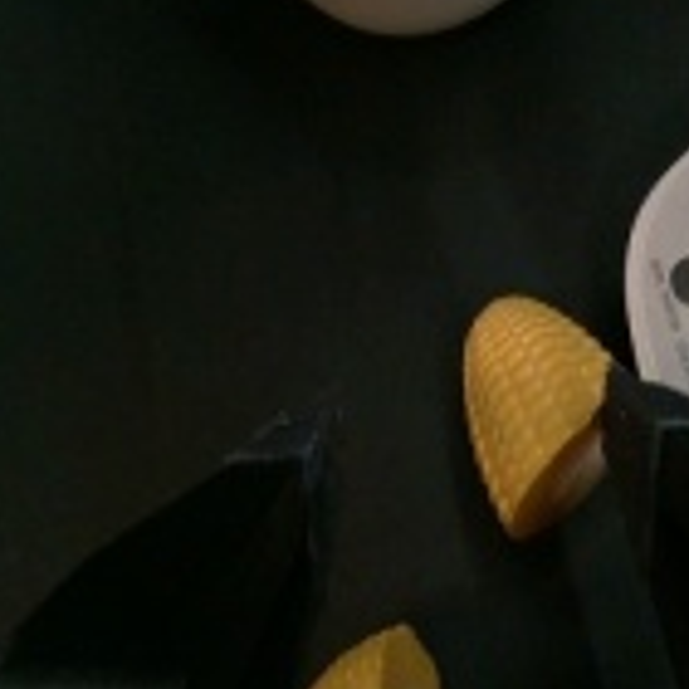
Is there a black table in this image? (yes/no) yes
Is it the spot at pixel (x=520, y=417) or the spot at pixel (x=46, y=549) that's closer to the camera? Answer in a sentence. The spot at pixel (x=520, y=417) is nearer.
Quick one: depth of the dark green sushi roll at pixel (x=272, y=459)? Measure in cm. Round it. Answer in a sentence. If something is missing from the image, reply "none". none
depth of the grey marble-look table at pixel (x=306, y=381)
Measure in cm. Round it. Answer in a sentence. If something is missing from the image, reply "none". none
